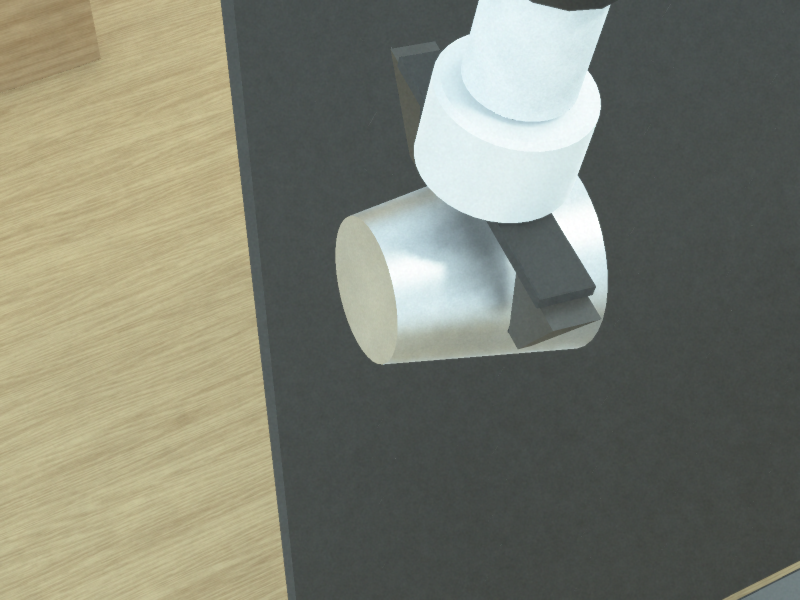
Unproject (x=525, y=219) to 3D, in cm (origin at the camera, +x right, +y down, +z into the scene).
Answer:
(4.6, -2.9, 59.7)

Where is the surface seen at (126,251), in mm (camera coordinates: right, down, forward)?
(-362, -64, 2169)

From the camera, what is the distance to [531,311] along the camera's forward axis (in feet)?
1.949

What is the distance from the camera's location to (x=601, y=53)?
104.8 cm

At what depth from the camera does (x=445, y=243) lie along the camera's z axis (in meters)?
0.627

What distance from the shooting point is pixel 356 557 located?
136.0 centimetres

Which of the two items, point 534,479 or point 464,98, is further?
point 534,479

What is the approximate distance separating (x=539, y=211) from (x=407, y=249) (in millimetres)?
57

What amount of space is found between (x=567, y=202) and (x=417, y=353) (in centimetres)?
8.3

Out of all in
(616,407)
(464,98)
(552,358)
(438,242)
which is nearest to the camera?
(464,98)

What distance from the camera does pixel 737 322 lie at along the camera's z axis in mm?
1392

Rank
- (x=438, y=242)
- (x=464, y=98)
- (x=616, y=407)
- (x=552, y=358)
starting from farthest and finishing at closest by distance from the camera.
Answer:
(x=616, y=407)
(x=552, y=358)
(x=438, y=242)
(x=464, y=98)

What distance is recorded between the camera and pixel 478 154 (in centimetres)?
57.2

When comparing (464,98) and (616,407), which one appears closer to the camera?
(464,98)

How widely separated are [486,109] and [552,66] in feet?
0.111

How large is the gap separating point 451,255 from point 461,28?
372 millimetres

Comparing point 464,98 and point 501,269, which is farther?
point 501,269

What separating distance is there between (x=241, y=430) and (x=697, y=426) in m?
0.675

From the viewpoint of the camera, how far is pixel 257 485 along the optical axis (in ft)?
6.344

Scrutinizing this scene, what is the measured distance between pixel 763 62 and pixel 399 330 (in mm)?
601

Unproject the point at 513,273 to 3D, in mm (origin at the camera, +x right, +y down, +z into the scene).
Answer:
(44, -10, 631)

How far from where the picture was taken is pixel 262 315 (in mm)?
1082

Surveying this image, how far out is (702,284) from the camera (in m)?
1.318
